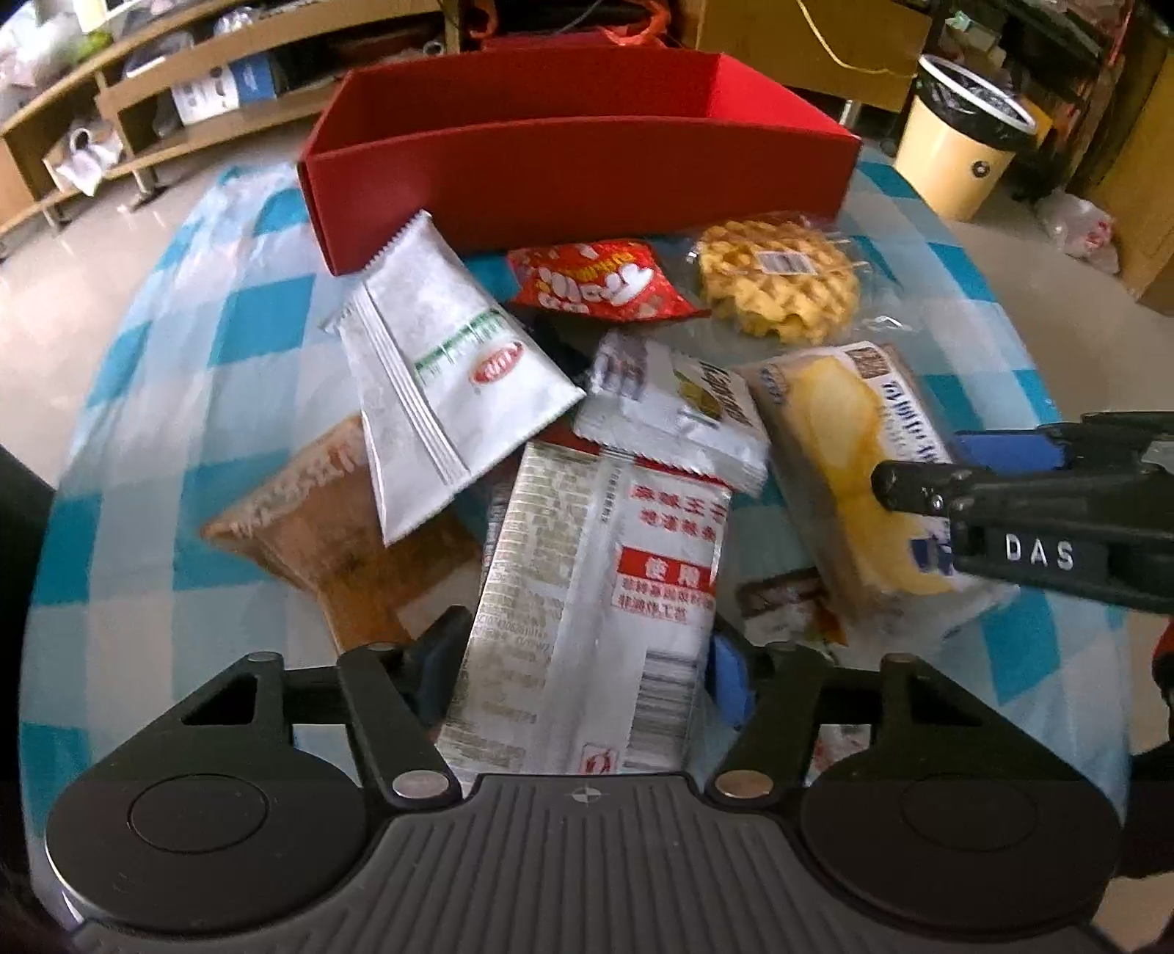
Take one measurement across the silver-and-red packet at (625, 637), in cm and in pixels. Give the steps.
Actual size ≈ 5.7 cm
Edge pixels: (477, 607), (707, 655)
Apparent size = √((707 − 477)² + (655 − 607)²) = 235 px
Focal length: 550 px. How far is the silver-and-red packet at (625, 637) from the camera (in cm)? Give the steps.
Depth = focal length × actual size ÷ apparent size = 550 × 5.7 ÷ 235 = 13.3 cm
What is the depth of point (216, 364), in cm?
21.9
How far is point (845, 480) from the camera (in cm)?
18.9
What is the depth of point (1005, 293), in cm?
71.4
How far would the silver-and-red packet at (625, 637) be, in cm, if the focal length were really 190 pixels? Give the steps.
Depth = focal length × actual size ÷ apparent size = 190 × 5.7 ÷ 235 = 4.6 cm
